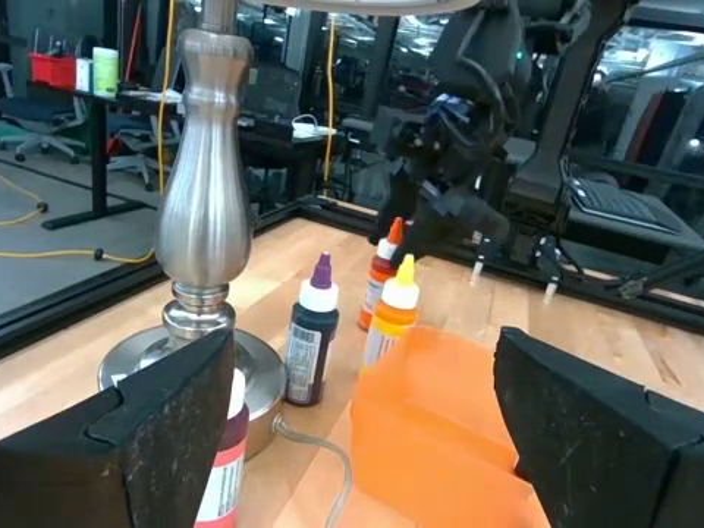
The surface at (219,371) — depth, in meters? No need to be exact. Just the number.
0.09
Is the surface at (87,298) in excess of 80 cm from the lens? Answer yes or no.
no
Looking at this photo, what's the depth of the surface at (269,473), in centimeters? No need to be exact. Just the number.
30
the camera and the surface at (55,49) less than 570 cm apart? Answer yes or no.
yes
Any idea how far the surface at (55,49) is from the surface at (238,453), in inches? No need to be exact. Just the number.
112
